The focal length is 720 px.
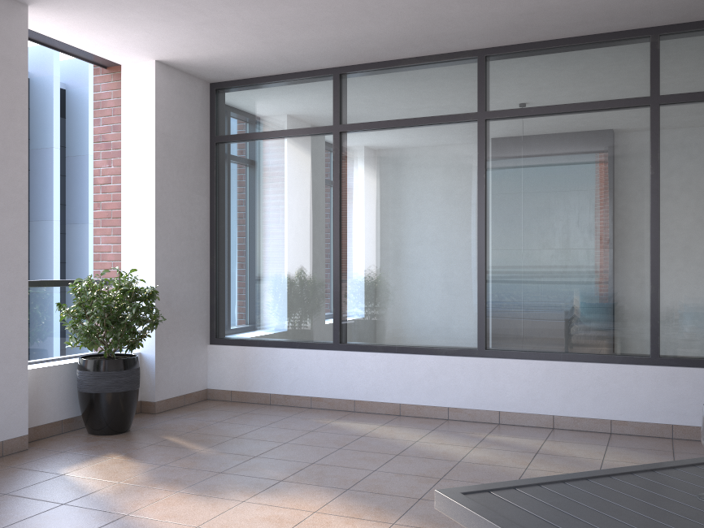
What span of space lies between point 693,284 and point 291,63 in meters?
3.54

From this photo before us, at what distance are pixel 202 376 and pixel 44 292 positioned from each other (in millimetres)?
1738

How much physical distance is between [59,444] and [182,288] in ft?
5.92

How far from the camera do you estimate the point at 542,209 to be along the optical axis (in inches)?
215

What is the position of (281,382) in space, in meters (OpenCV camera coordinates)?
(-0.61, 1.03, 6.25)

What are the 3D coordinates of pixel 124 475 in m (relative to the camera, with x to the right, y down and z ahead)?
(-1.29, 1.21, 4.07)

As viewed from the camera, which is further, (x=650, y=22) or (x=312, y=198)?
(x=312, y=198)

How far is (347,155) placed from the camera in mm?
6100

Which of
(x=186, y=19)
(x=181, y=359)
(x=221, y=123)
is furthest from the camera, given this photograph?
(x=221, y=123)

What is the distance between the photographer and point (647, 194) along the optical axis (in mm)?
5188

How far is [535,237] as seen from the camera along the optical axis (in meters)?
5.49

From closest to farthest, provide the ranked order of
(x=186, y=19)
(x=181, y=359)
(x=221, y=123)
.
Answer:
1. (x=186, y=19)
2. (x=181, y=359)
3. (x=221, y=123)

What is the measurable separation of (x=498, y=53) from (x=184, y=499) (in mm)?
3961

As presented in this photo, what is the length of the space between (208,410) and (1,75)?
3.02m

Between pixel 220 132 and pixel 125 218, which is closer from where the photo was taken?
pixel 125 218

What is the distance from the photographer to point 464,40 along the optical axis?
214 inches

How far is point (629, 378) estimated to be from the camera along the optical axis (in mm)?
5161

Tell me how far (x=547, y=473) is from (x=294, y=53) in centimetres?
364

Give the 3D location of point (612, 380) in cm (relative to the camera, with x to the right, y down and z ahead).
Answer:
(187, 84, 520)

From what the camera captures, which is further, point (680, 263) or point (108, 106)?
point (108, 106)

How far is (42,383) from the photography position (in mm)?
4959

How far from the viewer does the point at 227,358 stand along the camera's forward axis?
21.2ft

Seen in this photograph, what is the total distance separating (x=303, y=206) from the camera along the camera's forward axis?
246 inches
